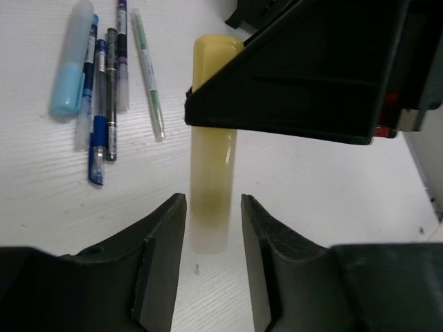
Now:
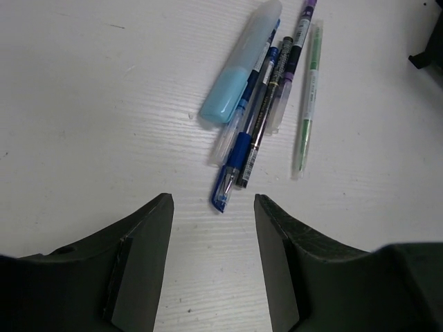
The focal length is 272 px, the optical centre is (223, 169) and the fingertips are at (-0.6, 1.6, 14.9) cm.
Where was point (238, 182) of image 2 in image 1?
[107, 157]
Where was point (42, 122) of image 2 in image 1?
out of view
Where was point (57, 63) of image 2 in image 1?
out of view
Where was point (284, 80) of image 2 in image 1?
[119, 64]
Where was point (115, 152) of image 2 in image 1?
out of view
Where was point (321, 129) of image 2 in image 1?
[169, 95]
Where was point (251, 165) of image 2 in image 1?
[114, 140]
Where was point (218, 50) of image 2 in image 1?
[48, 54]
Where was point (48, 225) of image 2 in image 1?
out of view
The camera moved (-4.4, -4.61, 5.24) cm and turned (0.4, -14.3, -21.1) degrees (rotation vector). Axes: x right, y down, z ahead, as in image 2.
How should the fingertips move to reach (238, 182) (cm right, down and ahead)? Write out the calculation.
Match in image 1: (107, 157)
Lens distortion: small
Without the rotation = (107, 157) rotated by (-0.4, 14.3, 21.1) degrees = (190, 133)
Disparity in y = 133 - 182 = -49 px
Pixels from centre = 133 - 169 = -36 px
Depth = (focal length * move down - pixels from centre * move ahead) / disparity = (272 * (-4.61) - (-36) * 5.24) / (-49) = (-1253.92 - (-188.64)) / (-49) = -1065.28 / (-49) = 21.7 cm
Right of the camera = (x - centre x) * depth / focal length = (238 - 223) * 21.7 / 272 = 1.2 cm
Down from the camera = (y - centre y) * depth / focal length = (182 - 169) * 21.7 / 272 = 1.0 cm
Offset = (right, down, depth) - fingertips = (1.2, 1.0, 21.7) - (-0.6, 1.6, 14.9) = (1.8, -0.6, 6.8) cm
Between the fingers? no
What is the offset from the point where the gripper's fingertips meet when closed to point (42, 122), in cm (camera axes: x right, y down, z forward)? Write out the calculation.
Match in image 1: out of view, so can't triangulate
Depth: about 17.4 cm
Right of the camera: about -11.7 cm
Down from the camera: about -3.1 cm
Offset = (right, down, depth) - fingertips = (-11.7, -3.1, 17.4) - (-0.6, 1.6, 14.9) = (-11.1, -4.7, 2.5) cm
Between the fingers? no
